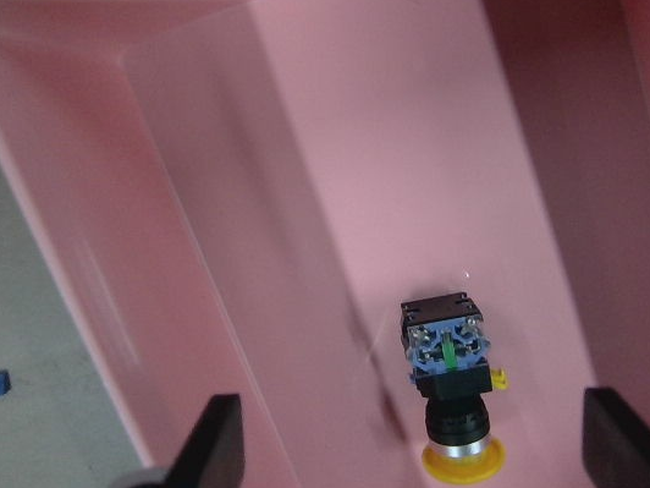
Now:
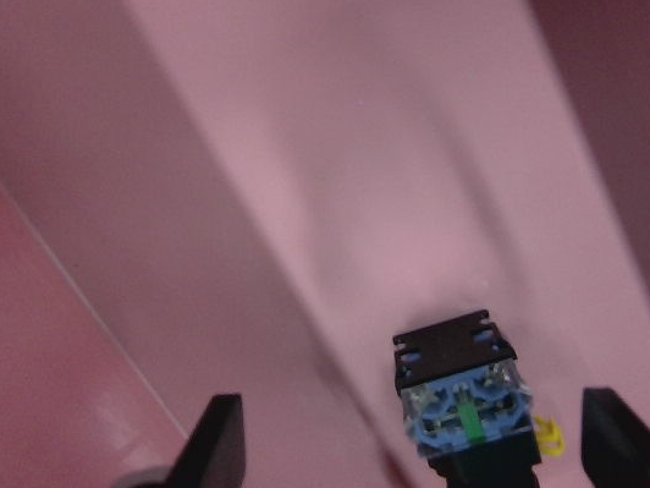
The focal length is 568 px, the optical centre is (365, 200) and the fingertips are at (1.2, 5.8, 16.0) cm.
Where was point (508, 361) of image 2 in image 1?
[478, 318]
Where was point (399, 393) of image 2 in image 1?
[405, 331]
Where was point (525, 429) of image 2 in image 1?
[484, 365]
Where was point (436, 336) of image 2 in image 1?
[432, 302]
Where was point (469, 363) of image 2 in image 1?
[453, 315]
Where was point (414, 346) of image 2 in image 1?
[416, 308]
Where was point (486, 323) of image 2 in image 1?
[465, 298]
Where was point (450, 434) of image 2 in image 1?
[435, 362]
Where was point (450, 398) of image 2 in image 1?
[438, 337]
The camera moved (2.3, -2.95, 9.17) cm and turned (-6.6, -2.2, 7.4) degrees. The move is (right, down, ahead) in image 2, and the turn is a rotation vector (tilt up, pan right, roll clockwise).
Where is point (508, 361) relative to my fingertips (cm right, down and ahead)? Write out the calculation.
Match in image 1: (478, 318)
Lens distortion: small
With the camera's turn undone = (478, 318) rotated by (6.6, 2.2, -7.4) degrees = (509, 235)
Disparity in y = 235 - 361 = -126 px
Pixels from centre = 235 - 200 = 35 px
Depth = (focal length × move down - pixels from centre × move ahead) / disparity = (568 × (-2.95) - 35 × 9.17) / (-126) = (-1675.6 - 320.95) / (-126) = -1996.55 / (-126) = 15.8 cm
Right of the camera = (x - centre x) × depth / focal length = (508 - 365) × 15.8 / 568 = 4.0 cm
Down from the camera = (y - centre y) × depth / focal length = (361 - 200) × 15.8 / 568 = 4.5 cm
From the fingertips = (right, down, depth) - fingertips = (4.0, 4.5, 15.8) - (1.2, 5.8, 16.0) = (2.8, -1.3, -0.2) cm
Would the fingertips close on that exact spot? maybe
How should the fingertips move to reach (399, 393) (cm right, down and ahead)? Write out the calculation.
Match in image 1: (405, 331)
Lens distortion: small
With the camera's turn undone = (405, 331) rotated by (6.6, 2.2, -7.4) degrees = (438, 257)
Disparity in y = 257 - 393 = -136 px
Pixels from centre = 257 - 200 = 57 px
Depth = (focal length × move down - pixels from centre × move ahead) / disparity = (568 × (-2.95) - 57 × 9.17) / (-136) = (-1675.6 - 522.69) / (-136) = -2198.29 / (-136) = 16.2 cm
Right of the camera = (x - centre x) × depth / focal length = (399 - 365) × 16.2 / 568 = 1.0 cm
Down from the camera = (y - centre y) × depth / focal length = (393 - 200) × 16.2 / 568 = 5.5 cm
From the fingertips = (right, down, depth) - fingertips = (1.0, 5.5, 16.2) - (1.2, 5.8, 16.0) = (-0.2, -0.3, 0.2) cm
Would the fingertips close on that exact spot? yes
